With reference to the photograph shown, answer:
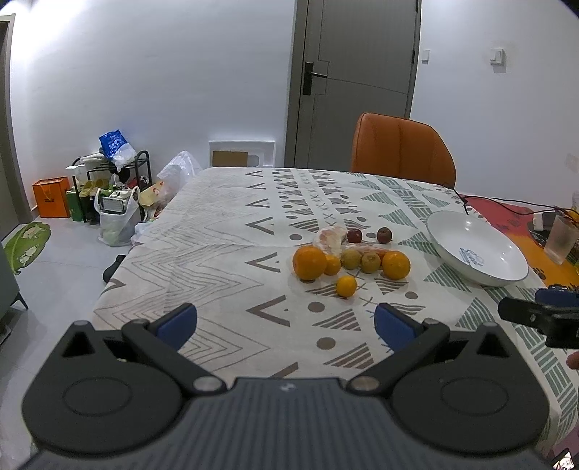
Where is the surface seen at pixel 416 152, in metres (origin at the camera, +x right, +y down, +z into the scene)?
(0.509, -0.351, 0.931)

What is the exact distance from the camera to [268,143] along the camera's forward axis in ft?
5.78

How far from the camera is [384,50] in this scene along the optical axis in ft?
4.72

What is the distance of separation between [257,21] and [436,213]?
1.70m

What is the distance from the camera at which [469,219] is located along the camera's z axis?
44.0 cm

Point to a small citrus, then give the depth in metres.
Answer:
[346, 286], 0.296 metres

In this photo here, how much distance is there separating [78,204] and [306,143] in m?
1.85

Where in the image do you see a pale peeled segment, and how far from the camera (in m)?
[330, 240], 0.375 m

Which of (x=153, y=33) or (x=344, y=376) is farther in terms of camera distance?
(x=153, y=33)

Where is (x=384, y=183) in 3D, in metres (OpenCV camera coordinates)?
(0.248, -0.148, 0.645)

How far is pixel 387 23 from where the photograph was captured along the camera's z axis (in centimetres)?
131.9

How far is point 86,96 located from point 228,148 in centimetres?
127.8

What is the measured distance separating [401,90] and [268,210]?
1764 mm

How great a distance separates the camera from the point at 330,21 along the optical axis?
4.350ft

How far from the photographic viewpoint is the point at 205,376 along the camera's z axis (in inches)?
2.41

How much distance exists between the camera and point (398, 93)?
1613mm

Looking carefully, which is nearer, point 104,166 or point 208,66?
point 208,66

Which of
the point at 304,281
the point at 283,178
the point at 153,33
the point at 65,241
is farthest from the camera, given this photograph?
the point at 65,241

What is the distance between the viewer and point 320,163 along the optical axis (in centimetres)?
187.8
